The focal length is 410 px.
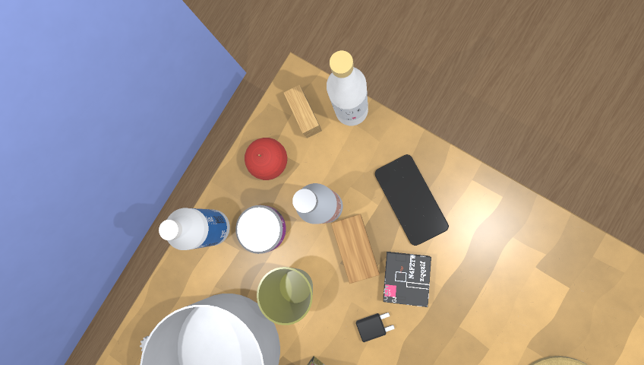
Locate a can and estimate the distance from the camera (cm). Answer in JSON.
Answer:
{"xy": [260, 229], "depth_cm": 71.7}

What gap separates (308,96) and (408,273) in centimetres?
36.1

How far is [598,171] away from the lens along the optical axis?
1252mm

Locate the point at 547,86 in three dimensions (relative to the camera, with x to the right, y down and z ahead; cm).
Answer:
(71.1, -30.2, 129.3)

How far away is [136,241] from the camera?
1.392 m

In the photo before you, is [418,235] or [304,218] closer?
[304,218]

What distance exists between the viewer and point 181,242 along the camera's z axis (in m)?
0.630

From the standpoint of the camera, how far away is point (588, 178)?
1.254 meters

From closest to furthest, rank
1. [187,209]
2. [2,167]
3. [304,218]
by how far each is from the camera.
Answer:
[304,218], [187,209], [2,167]

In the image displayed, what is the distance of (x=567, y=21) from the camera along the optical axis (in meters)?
1.302

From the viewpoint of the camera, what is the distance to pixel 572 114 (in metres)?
1.276

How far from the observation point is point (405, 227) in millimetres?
712

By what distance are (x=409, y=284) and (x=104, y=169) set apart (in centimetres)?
80.7

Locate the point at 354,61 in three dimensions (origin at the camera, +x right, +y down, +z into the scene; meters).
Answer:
(0.108, -0.405, 1.381)

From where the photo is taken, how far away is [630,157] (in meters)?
1.244

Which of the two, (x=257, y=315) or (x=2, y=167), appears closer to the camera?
(x=257, y=315)

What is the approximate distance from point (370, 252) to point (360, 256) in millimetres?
20

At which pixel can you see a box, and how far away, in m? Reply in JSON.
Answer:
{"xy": [407, 279], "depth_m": 0.686}

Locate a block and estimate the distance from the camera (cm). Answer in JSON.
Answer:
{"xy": [302, 111], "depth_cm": 71.6}

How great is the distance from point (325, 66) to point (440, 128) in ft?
1.434

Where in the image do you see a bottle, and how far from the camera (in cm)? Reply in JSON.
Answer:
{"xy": [347, 90], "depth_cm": 57.9}
